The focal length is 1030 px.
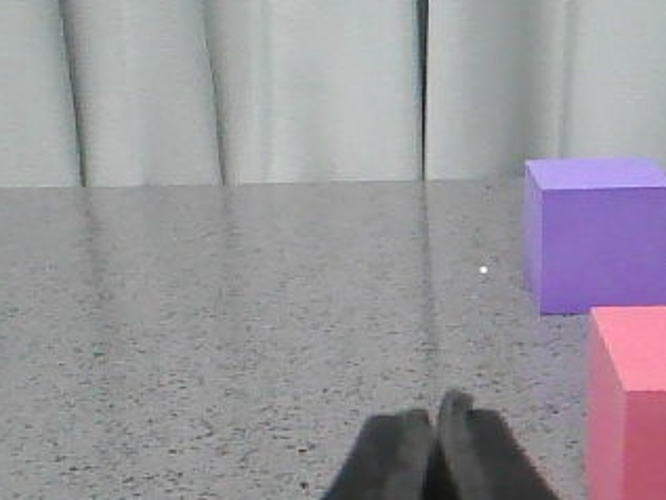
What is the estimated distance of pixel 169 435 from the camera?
1.239 feet

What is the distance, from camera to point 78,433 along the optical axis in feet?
1.260

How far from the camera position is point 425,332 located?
1.497ft

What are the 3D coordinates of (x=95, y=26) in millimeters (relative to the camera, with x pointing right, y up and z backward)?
(-162, 154, -730)

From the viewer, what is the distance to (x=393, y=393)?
15.66 inches

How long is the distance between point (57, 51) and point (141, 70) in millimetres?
59

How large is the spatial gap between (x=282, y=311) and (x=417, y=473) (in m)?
0.391

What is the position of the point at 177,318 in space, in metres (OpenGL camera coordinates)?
(-0.072, -0.032, -0.492)

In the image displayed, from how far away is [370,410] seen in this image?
385 millimetres

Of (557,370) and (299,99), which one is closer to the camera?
(557,370)

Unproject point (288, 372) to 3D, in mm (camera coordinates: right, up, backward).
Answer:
(-18, -50, -423)

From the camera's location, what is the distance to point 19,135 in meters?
0.742

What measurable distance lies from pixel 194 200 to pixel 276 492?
0.400m

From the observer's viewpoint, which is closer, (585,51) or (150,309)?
(150,309)

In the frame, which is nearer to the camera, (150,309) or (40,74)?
(150,309)

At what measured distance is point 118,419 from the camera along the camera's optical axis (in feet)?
1.290

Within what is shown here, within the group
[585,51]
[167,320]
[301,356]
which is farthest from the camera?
[585,51]

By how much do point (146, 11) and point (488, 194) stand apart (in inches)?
10.26

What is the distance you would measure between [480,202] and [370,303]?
198mm

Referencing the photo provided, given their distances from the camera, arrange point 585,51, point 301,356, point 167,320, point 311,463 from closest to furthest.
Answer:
point 311,463 < point 301,356 < point 167,320 < point 585,51

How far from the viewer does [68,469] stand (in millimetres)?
359

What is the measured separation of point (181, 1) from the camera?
70.8 centimetres

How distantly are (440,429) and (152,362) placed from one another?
0.342 m
